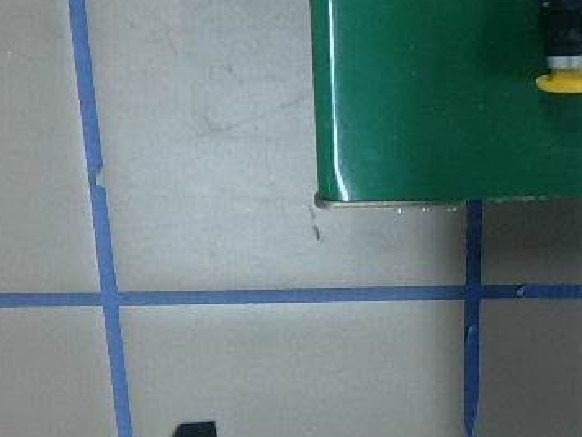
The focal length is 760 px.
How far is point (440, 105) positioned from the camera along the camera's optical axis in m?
0.390

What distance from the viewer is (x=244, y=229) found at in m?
0.502

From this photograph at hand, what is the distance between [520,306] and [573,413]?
3.60 inches

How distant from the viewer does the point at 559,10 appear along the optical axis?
1.179 feet

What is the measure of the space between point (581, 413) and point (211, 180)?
30.1 cm

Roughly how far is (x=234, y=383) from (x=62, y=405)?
121 mm

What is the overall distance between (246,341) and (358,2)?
0.830ft

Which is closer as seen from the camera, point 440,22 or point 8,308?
point 440,22

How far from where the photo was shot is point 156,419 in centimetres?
55.7

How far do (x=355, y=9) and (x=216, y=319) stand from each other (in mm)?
242

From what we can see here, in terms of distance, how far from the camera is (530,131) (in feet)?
1.276

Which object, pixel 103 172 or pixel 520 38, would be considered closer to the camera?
pixel 520 38

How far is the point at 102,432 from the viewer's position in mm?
565

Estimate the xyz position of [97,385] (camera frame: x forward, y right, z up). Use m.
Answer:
(0.552, -0.131, -0.114)

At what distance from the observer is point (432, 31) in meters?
0.378

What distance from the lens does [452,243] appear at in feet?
1.609

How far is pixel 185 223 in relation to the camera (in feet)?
1.657

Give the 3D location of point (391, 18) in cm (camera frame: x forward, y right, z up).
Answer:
(37.8, 5.1, 10.2)

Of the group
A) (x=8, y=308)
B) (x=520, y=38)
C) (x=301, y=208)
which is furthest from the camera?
(x=8, y=308)

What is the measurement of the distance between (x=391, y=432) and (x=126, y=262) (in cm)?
21.7

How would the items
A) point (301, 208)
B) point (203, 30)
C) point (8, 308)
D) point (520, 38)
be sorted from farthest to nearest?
1. point (8, 308)
2. point (301, 208)
3. point (203, 30)
4. point (520, 38)

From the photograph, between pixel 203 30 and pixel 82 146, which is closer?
pixel 203 30

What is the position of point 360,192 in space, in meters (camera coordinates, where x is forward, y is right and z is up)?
(0.409, 0.037, 0.014)
